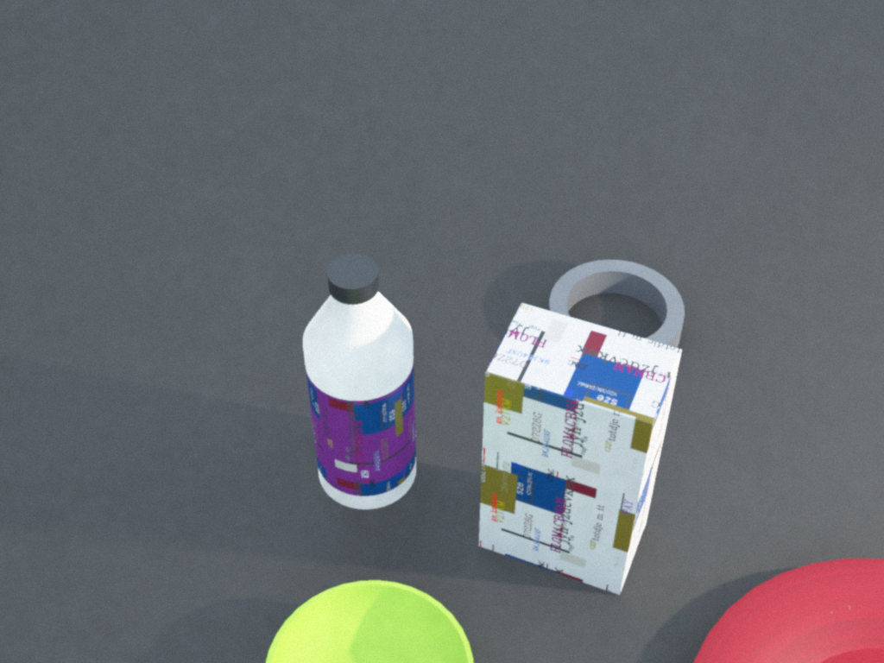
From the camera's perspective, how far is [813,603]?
2.541 ft

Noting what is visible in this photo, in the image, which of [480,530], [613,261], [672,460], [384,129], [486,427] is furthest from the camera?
[384,129]

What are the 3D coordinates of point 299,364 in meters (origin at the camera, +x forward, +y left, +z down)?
(0.930, 0.107, 0.025)

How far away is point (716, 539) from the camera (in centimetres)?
82.3

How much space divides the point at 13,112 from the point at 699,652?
0.786 metres

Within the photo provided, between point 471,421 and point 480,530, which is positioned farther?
point 471,421

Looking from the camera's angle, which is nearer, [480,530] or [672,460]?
[480,530]

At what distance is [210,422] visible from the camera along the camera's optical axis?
892 millimetres

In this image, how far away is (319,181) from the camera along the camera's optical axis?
1.076m

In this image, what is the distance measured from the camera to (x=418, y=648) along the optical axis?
0.760 meters

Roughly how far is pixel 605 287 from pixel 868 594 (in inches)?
12.36

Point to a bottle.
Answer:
[361, 388]

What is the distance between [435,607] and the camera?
0.752 meters

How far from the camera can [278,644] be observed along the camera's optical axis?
2.413ft

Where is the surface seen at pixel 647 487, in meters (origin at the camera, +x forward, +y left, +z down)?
(0.752, -0.124, 0.095)

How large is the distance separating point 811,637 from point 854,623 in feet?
0.099

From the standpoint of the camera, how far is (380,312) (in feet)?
2.424

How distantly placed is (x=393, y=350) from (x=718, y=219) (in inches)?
16.05
